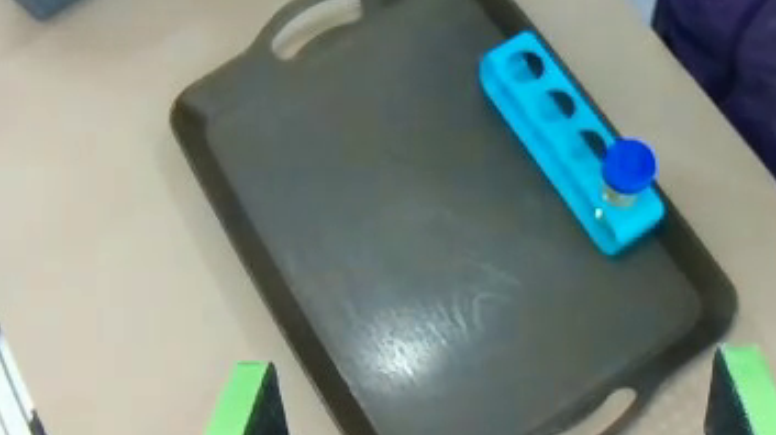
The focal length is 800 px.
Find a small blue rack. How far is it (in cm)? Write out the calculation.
Position in the image: (563, 132)
Edges: (498, 47), (639, 235)
Size in the image = √((639 - 498)² + (235 - 47)²) = 235 px
Physical size ≈ 17.0 cm
Depth = focal length · physical size / size in the image = 800 · 17.0 / 235 = 57.9 cm
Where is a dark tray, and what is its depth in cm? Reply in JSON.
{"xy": [456, 319], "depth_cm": 57.0}
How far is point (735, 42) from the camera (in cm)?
65.3
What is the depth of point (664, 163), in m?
0.612
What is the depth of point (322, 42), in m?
0.652
